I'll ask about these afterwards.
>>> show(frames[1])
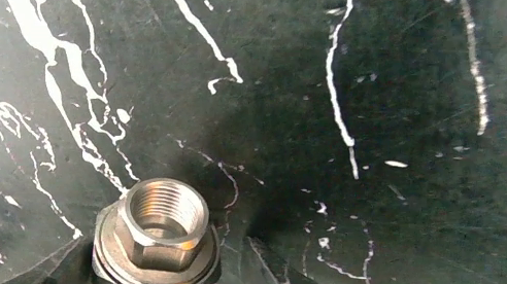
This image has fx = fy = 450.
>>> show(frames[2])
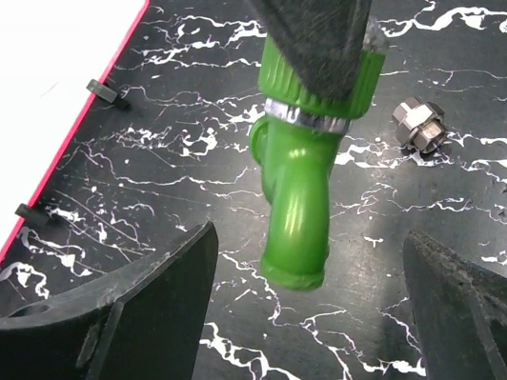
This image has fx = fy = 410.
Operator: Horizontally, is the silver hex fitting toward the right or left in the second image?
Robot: Right
